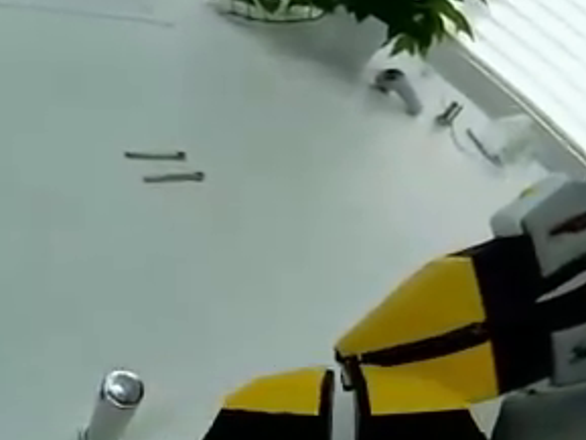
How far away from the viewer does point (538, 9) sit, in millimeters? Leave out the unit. 1883
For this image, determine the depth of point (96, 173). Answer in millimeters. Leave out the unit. 263
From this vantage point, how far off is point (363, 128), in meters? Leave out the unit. 0.620
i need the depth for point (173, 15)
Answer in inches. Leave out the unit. 21.5
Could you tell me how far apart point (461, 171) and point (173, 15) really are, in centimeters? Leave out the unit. 57.6
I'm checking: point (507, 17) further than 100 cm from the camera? yes
